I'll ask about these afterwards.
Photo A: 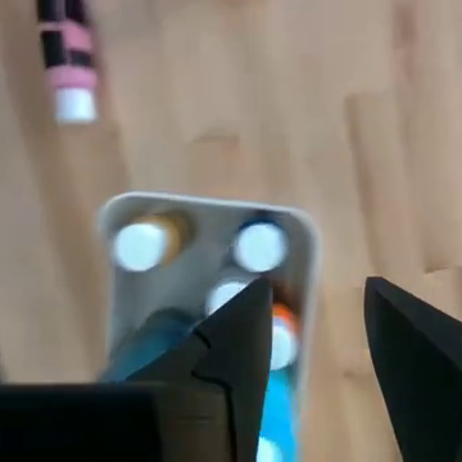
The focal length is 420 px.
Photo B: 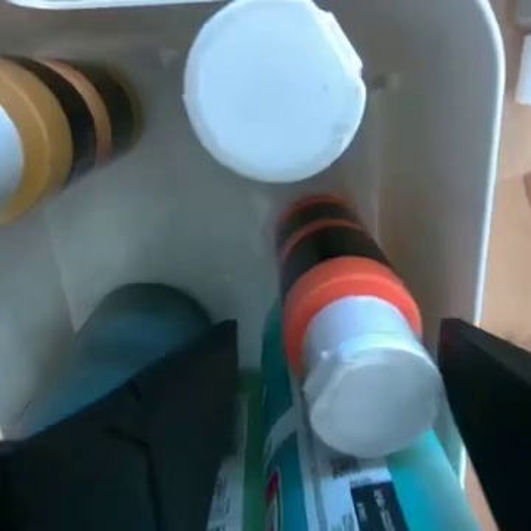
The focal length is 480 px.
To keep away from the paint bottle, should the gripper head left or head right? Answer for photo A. right
